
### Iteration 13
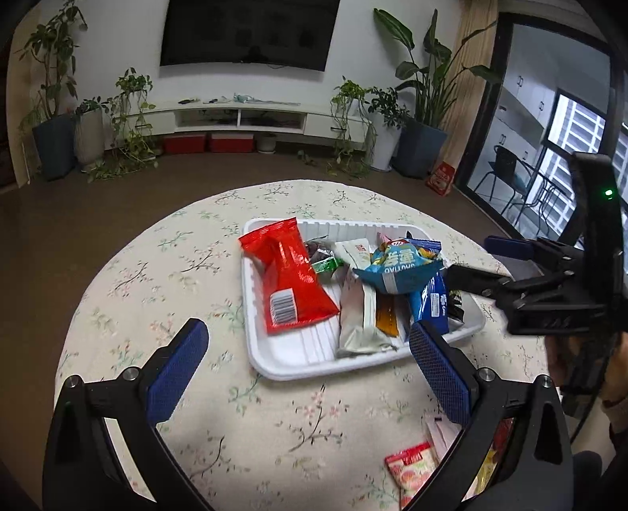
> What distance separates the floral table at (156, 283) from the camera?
0.8 feet
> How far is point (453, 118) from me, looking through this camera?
6.1 feet

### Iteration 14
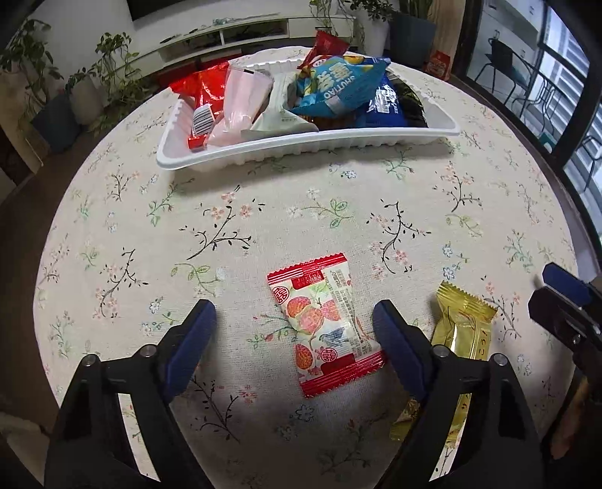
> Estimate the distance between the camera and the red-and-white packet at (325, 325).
0.4 feet
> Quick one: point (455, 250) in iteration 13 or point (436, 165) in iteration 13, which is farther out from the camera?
point (436, 165) in iteration 13

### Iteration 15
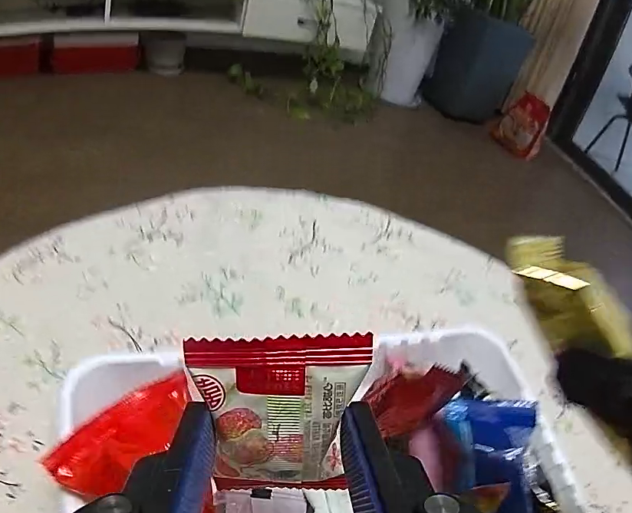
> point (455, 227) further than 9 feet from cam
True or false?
false
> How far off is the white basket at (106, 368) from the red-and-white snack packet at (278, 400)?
0.5 feet
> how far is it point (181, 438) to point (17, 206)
3.8 feet
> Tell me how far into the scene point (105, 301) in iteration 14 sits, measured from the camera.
0.4 feet
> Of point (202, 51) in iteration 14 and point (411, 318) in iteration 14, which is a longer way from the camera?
point (202, 51) in iteration 14
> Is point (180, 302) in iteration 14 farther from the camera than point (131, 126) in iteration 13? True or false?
false
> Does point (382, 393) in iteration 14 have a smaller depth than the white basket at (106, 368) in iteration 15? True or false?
true
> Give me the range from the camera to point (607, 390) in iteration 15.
0.4 feet
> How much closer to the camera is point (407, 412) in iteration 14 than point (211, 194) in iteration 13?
3.9 feet
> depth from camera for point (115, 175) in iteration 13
4.1 feet
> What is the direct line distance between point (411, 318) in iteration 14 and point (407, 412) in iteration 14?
0.2 feet
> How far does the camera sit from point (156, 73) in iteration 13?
4.0 feet
